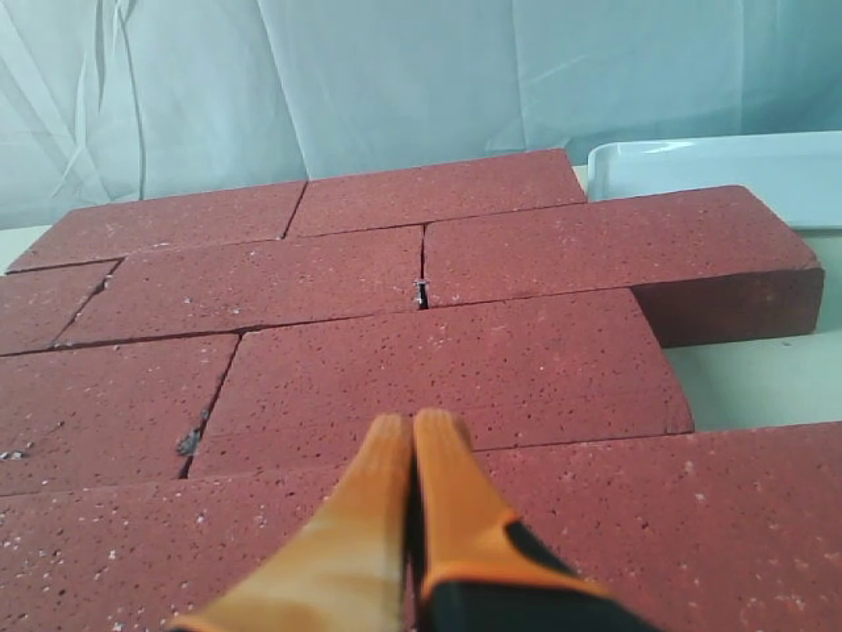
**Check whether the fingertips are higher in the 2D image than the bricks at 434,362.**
no

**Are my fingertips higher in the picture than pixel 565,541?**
yes

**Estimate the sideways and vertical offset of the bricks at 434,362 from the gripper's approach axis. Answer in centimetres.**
1.2 to the right / 9.0 down

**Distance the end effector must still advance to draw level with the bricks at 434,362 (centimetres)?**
21.8

